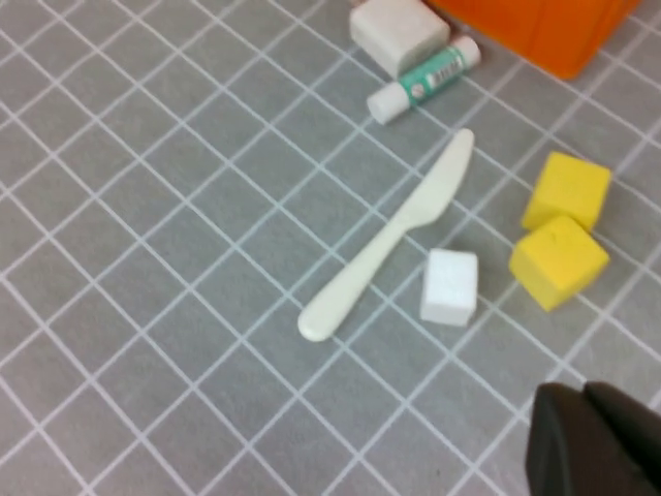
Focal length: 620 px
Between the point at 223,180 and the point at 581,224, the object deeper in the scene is the point at 223,180.
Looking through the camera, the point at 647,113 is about 42.6cm away.
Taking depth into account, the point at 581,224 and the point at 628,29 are 18.5cm apart.
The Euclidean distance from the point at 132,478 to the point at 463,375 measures 19.6cm.
